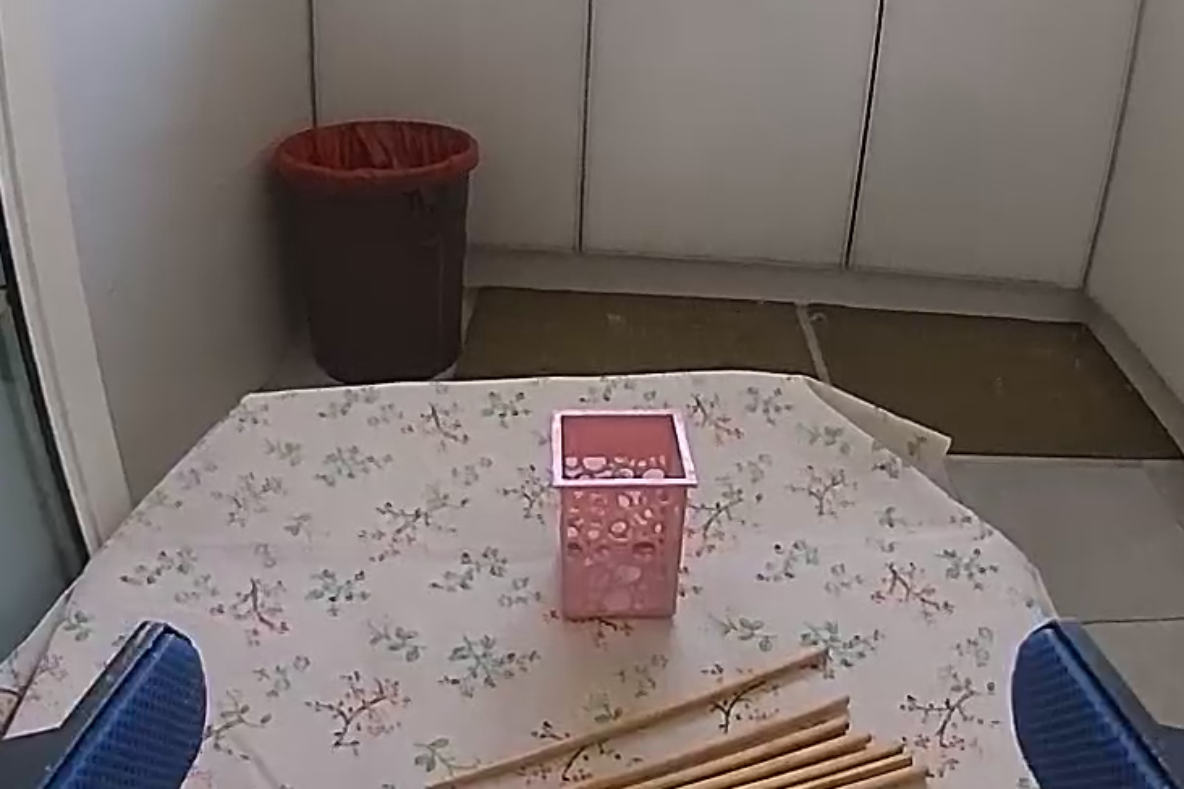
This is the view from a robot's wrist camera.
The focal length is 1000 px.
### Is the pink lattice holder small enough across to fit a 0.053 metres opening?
No

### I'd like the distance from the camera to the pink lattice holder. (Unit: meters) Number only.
0.536

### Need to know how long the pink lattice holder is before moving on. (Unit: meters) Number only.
0.123

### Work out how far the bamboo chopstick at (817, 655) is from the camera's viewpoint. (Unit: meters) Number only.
0.551

